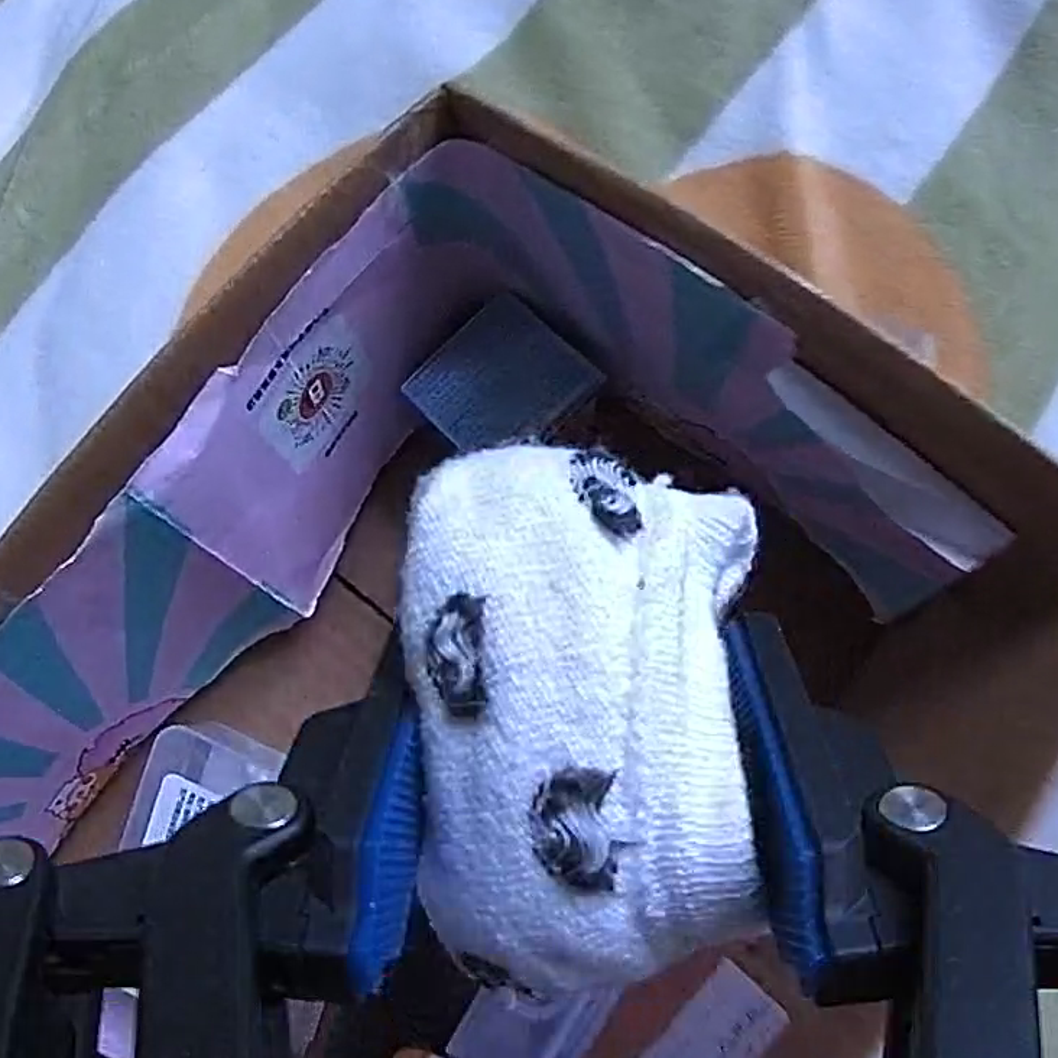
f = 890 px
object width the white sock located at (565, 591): 1.3 inches.
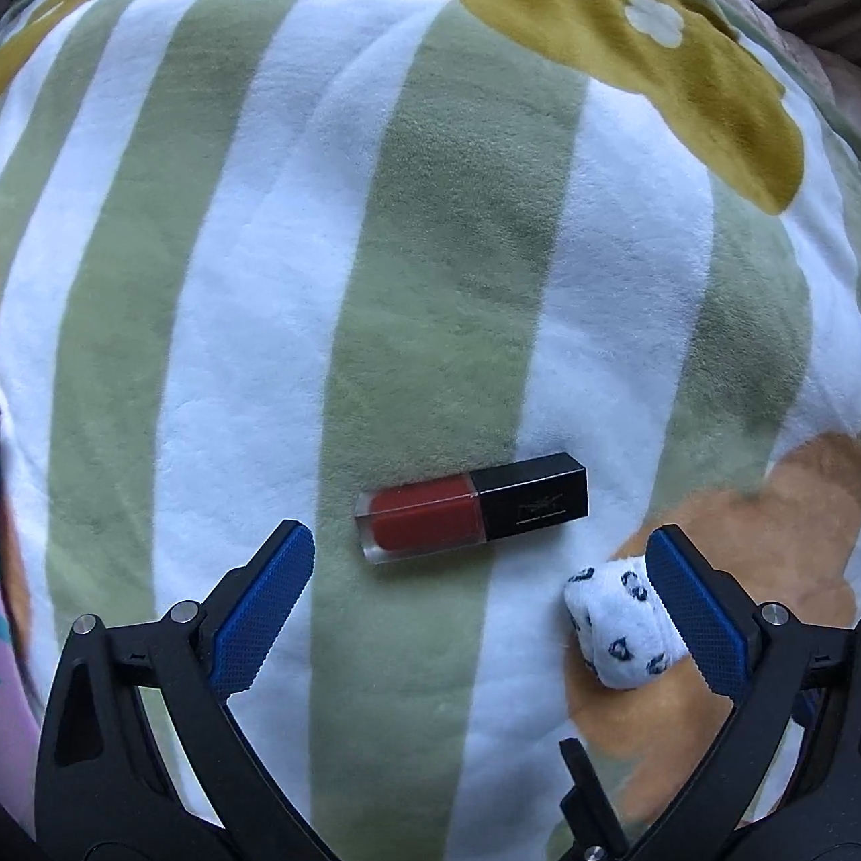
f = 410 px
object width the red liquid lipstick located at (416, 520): 1.0 inches.
